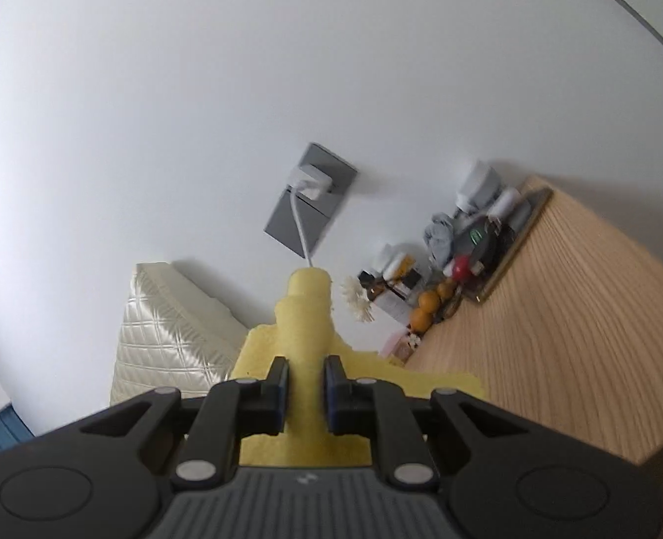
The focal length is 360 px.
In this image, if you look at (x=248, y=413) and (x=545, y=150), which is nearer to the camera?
(x=248, y=413)

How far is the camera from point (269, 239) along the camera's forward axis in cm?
62.0

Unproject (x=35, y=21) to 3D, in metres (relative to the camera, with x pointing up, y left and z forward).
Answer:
(0.732, 0.829, 0.617)

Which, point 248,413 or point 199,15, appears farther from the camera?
point 199,15

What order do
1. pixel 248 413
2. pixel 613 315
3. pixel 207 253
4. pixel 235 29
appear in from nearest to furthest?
pixel 248 413 < pixel 613 315 < pixel 235 29 < pixel 207 253

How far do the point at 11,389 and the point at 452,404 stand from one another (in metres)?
3.021

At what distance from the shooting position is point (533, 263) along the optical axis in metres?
0.275

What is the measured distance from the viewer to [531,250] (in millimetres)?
293

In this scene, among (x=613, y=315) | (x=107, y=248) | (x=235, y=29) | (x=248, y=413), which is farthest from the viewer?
(x=107, y=248)

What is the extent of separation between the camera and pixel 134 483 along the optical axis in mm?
46

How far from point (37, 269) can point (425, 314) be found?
1.236 metres

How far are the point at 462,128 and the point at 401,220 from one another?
0.532ft

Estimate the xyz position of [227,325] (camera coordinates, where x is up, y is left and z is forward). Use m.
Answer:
(-0.103, 0.192, 0.661)

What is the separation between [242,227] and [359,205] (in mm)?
213

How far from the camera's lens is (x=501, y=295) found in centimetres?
29.8

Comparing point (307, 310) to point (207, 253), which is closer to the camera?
point (307, 310)

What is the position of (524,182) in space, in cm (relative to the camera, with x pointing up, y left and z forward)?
(11.9, -26.8, 45.1)

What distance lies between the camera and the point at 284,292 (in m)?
0.652

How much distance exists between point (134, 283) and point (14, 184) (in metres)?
0.768

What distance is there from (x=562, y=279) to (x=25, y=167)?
4.220 feet

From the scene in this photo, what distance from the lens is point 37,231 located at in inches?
35.36

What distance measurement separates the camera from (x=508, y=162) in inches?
17.79

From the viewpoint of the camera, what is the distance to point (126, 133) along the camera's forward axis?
64.4cm
